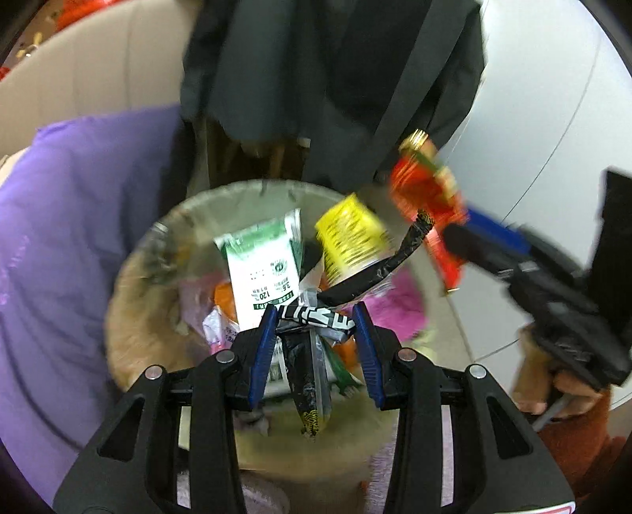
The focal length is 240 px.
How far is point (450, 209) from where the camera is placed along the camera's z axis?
4.40 inches

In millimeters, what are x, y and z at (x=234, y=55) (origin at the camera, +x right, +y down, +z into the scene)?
(-140, -351, 306)

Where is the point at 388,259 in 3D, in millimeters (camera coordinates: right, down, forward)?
(34, 3, 105)

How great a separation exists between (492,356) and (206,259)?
98.0cm

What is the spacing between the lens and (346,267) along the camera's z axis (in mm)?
184

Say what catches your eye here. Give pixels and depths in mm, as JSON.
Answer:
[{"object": "open trash bin", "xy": [158, 245], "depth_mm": 149}]

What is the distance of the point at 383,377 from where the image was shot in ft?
0.228

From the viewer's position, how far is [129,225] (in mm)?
221

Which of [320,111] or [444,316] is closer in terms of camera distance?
[320,111]

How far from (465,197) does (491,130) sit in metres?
0.297

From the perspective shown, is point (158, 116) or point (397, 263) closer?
point (397, 263)

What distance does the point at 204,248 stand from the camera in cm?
19.6

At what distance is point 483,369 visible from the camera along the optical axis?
0.061 metres

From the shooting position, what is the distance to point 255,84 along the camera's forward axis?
32.8 cm

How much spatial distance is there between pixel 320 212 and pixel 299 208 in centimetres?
2.0

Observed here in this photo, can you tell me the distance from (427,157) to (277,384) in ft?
0.512

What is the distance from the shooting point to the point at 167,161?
0.319 metres

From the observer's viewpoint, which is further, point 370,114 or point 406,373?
point 370,114
